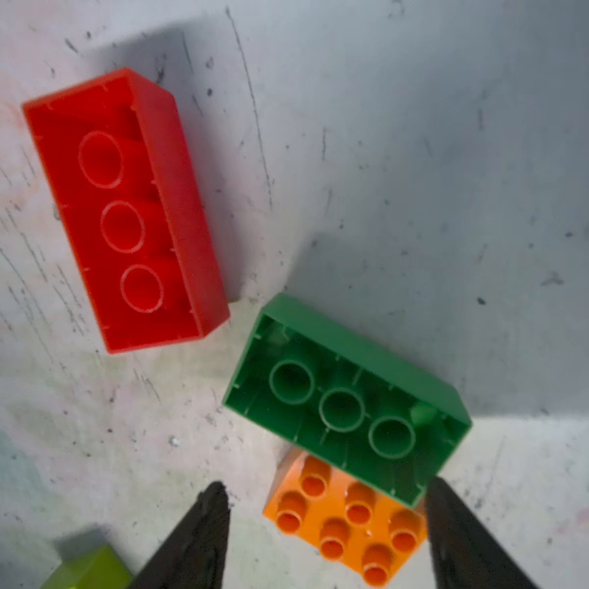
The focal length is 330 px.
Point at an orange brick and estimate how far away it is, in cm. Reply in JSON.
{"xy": [364, 530], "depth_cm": 10.7}
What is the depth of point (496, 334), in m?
0.105
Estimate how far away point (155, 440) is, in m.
0.135
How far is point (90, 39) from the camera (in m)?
0.103
